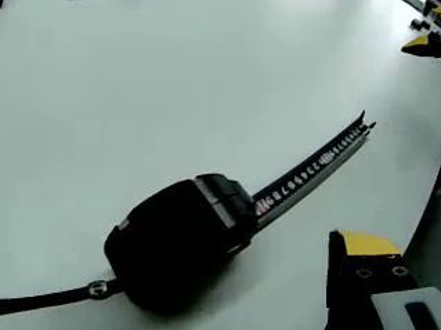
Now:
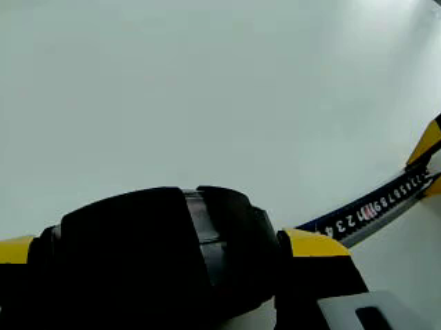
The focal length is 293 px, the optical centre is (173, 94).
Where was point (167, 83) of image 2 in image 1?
[141, 104]
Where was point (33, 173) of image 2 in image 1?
[60, 198]
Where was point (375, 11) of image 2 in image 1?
[300, 2]
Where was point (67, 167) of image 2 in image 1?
[85, 187]
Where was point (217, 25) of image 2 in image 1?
[167, 45]
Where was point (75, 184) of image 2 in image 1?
[97, 198]
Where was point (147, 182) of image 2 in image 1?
[150, 184]
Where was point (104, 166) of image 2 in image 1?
[114, 179]
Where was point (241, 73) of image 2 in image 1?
[196, 85]
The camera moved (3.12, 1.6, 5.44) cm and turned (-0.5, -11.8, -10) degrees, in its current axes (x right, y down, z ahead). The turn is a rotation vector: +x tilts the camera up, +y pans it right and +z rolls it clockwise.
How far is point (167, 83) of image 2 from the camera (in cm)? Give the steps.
Match in image 1: (141, 104)
Lens distortion: small
Corrected for the turn = (141, 104) rotated by (0.5, 11.8, 10) degrees = (200, 101)
Parallax in x = 200 - 167 = 33 px
Pixels from centre = 200 - 173 = 27 px
Depth = (focal length × move right - pixels from centre × move ahead) / parallax = (293 × 3.12 - 27 × 5.44) / 33 = (914.16 - 146.88) / 33 = 767.28 / 33 = 23.3 cm
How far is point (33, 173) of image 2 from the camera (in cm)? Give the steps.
Match in image 1: (60, 198)
Lens distortion: too large to triangulate
Depth by eye ≈ 16.3 cm
